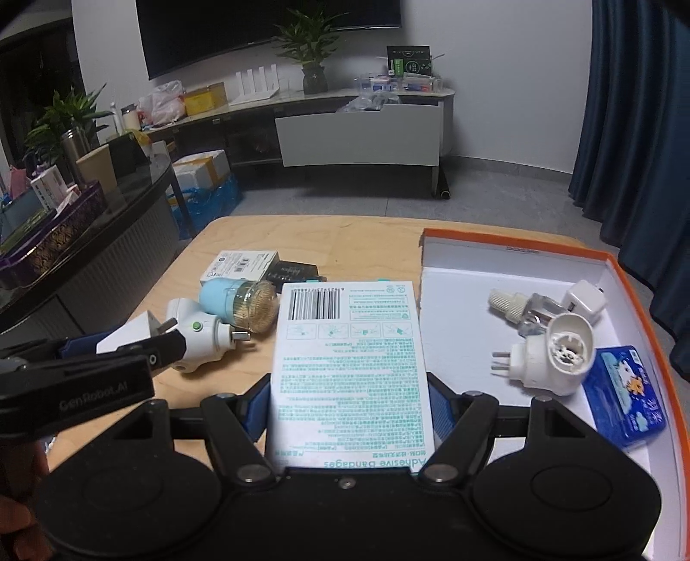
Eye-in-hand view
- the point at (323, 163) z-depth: 1118 millimetres.
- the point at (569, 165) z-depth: 1278 millimetres.
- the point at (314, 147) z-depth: 1073 millimetres.
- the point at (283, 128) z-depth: 1027 millimetres.
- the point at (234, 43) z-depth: 1082 millimetres.
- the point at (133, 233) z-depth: 530 millimetres.
